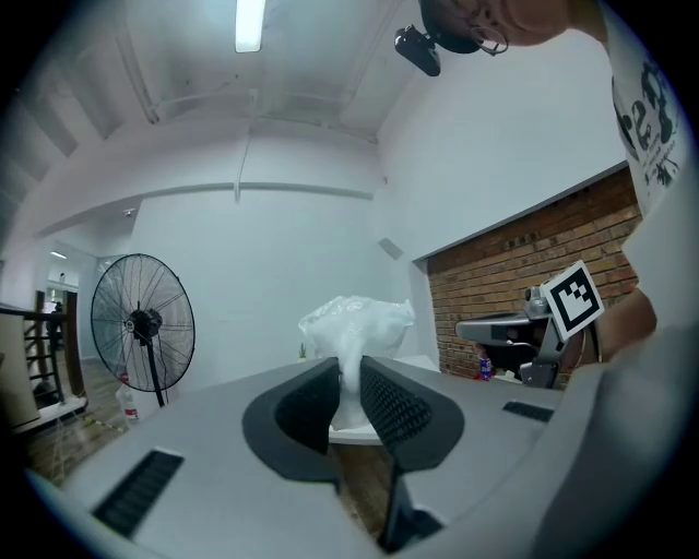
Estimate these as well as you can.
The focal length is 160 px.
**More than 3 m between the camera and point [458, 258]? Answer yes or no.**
no

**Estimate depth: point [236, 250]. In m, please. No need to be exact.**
1.2

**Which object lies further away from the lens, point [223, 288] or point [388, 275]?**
point [388, 275]

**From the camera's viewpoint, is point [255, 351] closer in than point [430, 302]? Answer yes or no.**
yes

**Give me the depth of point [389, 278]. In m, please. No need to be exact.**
1.6

